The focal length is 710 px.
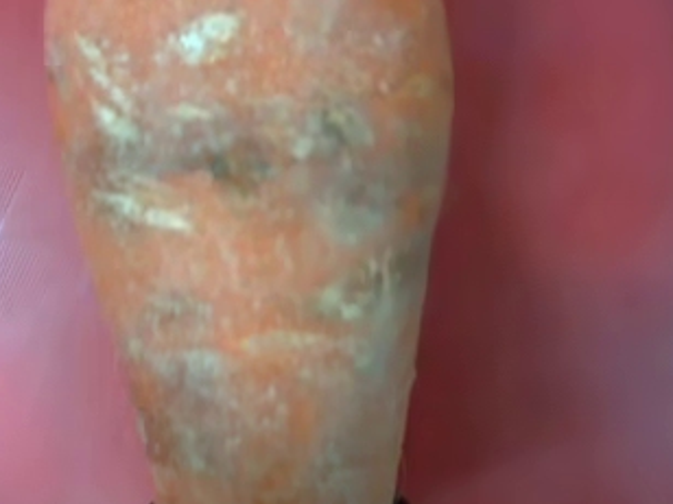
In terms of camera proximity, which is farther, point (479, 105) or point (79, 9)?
point (479, 105)

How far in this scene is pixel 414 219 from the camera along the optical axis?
0.218 feet

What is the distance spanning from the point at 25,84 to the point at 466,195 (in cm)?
5.7

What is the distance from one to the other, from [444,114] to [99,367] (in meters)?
0.059

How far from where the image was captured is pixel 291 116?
0.059 metres

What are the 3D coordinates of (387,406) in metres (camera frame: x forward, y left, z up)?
(0.072, -0.005, -0.016)

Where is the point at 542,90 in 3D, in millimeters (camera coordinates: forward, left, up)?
(90, -25, 20)

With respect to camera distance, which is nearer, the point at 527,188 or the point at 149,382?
the point at 149,382

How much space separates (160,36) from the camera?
0.189ft

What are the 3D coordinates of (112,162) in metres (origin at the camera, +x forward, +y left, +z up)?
(0.062, 0.020, 0.008)

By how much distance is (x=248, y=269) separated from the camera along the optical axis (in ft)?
0.204

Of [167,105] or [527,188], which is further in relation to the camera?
[527,188]

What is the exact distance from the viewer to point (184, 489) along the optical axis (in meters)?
0.070

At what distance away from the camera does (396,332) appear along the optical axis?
0.069 m

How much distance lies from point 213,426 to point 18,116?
4.9 centimetres

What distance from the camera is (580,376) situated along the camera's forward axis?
3.88 inches

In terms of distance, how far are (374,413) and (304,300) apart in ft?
0.050

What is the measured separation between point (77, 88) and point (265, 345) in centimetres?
2.8

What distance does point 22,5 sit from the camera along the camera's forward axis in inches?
3.33

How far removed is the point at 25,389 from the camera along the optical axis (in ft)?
0.313
